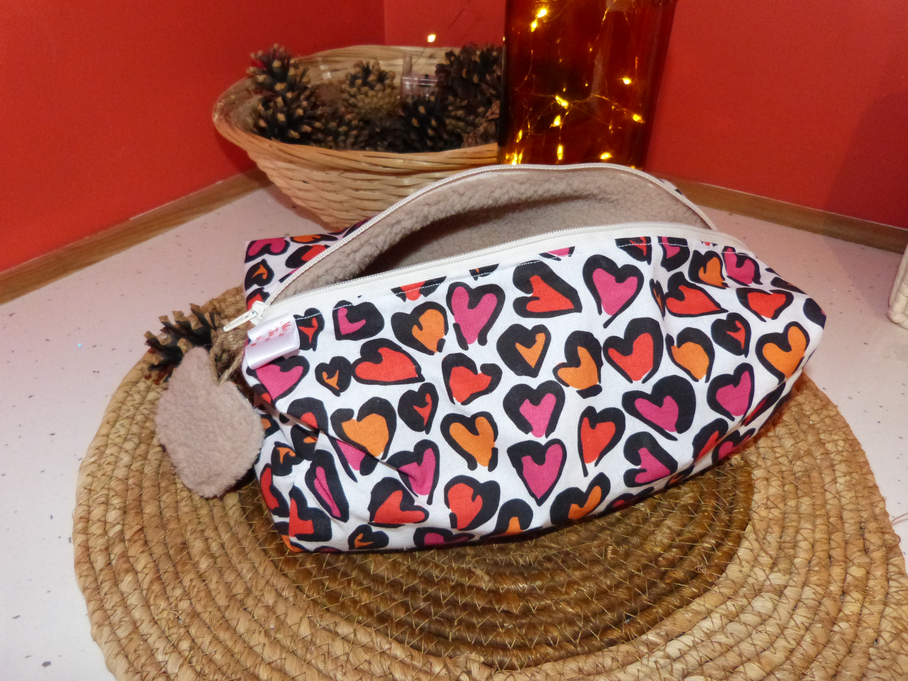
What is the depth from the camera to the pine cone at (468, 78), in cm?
52.8
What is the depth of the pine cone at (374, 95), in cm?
51.3
